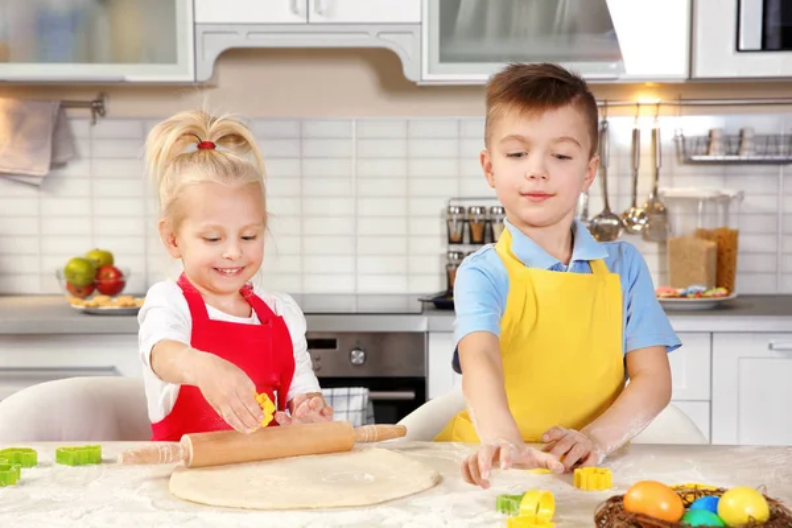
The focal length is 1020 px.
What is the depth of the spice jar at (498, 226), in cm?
290.0
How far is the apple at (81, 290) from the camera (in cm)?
277.7
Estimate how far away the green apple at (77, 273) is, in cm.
275.6
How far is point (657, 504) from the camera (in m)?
0.825
